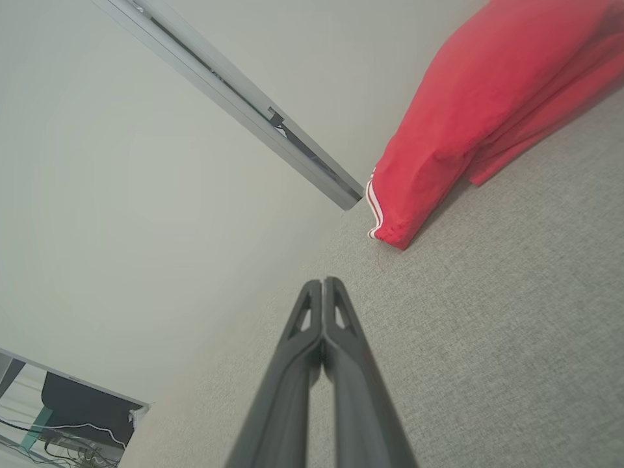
Along the camera's viewing axis, the spot at [247, 213] is 72.4 cm out.
Seen from the camera, the spot at [412, 333] lies at a depth of 20.5 cm.
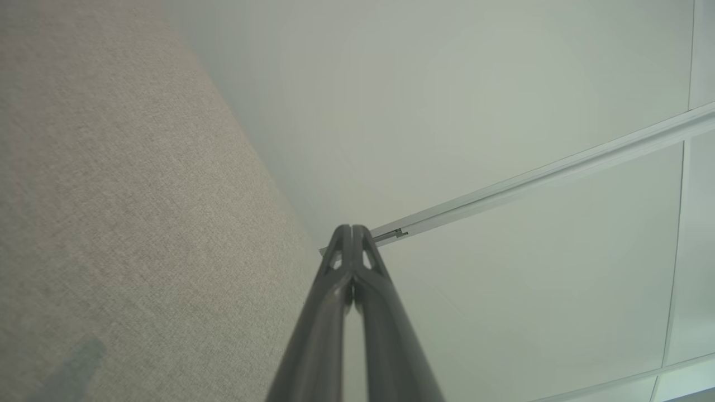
Along the camera's viewing axis, the spot at [194, 145] is 26.1 cm out.
Seen from the camera, the spot at [559, 339] lies at a depth of 97.1 cm.
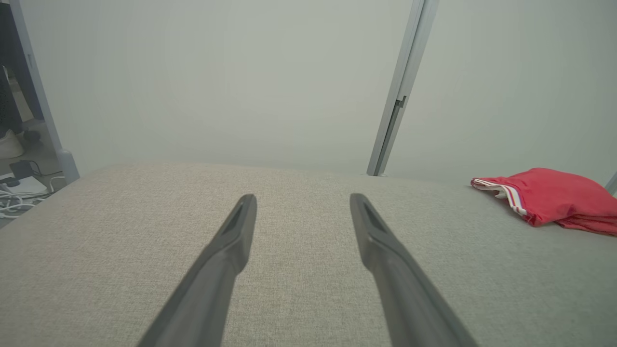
Along the camera's viewing axis, the spot at [90, 87] is 60.7 cm out.
Seen from the camera, the spot at [216, 117] lies at a depth of 67.5 cm.
